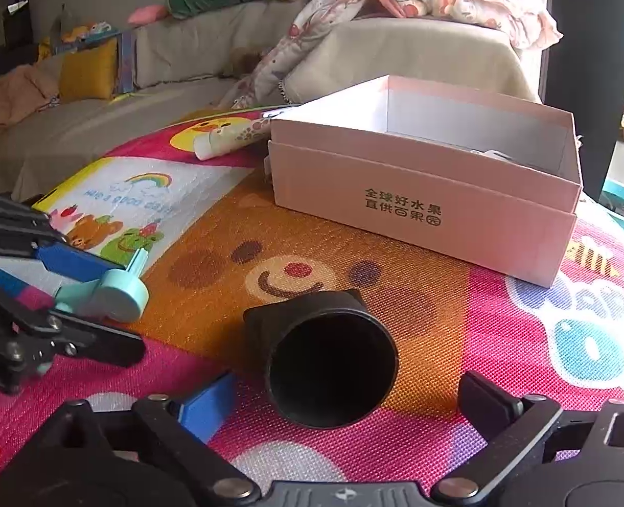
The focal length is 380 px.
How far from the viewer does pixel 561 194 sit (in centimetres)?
15.9

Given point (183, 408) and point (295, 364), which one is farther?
point (295, 364)

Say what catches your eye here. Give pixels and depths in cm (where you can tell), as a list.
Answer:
- open pink cardboard box (421,207): 20.9 cm
- cream tube (233,138): 34.3 cm
- black nozzle-shaped tube (325,355)

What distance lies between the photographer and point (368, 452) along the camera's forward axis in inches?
4.95

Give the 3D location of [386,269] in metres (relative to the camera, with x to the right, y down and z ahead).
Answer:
(0.042, 0.009, 0.212)

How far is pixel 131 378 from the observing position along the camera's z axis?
16.0 centimetres

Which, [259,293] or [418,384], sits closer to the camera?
[418,384]

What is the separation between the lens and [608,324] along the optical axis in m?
0.161

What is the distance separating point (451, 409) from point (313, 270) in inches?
4.32

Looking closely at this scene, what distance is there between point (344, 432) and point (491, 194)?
0.137 meters

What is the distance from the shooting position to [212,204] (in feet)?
0.953

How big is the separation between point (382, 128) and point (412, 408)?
315 millimetres

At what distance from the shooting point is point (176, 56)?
1227 mm

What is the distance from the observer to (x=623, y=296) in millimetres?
179

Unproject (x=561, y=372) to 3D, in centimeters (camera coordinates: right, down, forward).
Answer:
(11.4, 5.3, 14.2)

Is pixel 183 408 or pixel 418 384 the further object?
pixel 418 384

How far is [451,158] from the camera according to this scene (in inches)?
7.32

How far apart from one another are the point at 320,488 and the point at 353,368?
82 millimetres
